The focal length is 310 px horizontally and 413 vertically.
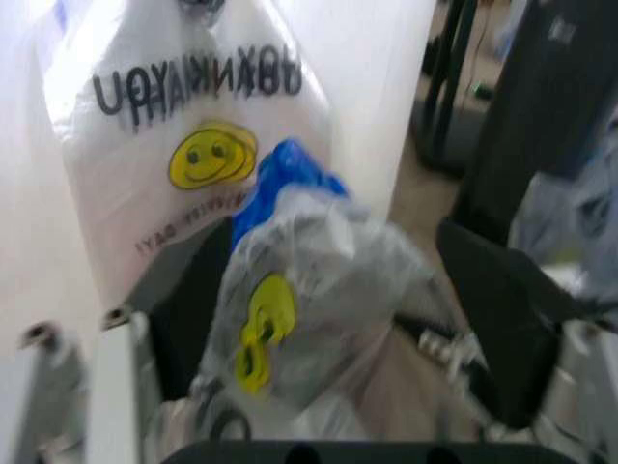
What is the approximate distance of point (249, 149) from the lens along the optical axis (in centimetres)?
43.6

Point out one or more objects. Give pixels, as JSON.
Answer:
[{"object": "bag", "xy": [309, 290]}]

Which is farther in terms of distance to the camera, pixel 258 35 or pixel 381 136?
pixel 381 136

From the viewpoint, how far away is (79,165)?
0.294 m

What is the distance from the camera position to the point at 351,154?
0.662 meters

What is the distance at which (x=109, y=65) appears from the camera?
0.960 feet

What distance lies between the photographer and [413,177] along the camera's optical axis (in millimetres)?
1183

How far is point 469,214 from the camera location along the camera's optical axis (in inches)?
32.26

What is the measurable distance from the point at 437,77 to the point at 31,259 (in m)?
1.350

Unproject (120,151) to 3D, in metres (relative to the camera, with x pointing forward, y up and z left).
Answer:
(0.322, 0.063, 0.194)

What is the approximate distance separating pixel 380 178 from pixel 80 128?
0.626m

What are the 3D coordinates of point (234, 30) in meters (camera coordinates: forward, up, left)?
(0.366, 0.177, 0.086)

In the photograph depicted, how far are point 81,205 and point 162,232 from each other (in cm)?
9.9

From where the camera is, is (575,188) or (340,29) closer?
(340,29)

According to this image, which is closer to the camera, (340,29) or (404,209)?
(340,29)

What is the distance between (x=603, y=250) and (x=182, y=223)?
2.584ft

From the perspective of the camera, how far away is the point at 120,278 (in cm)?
36.2

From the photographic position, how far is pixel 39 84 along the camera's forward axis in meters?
0.306
